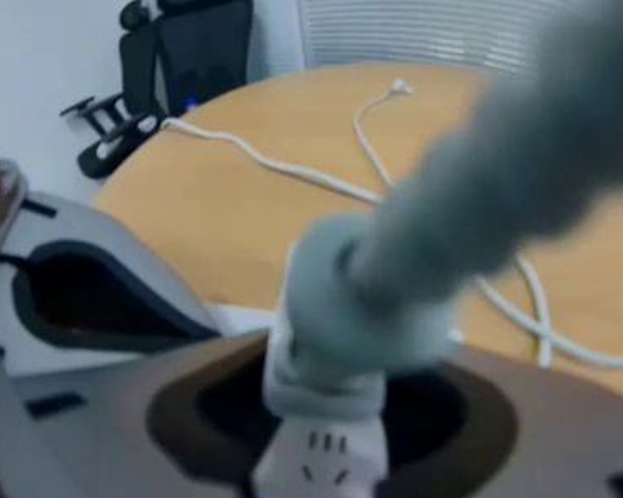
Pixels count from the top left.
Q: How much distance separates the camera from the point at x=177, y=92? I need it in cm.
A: about 93.1 cm
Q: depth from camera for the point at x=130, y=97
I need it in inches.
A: about 46.2 in
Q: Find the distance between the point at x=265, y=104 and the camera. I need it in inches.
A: about 16.4 in
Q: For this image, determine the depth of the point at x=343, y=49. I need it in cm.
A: about 67.7 cm
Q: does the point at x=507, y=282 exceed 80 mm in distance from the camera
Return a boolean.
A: true
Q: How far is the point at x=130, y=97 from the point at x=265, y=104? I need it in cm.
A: about 141.5 cm
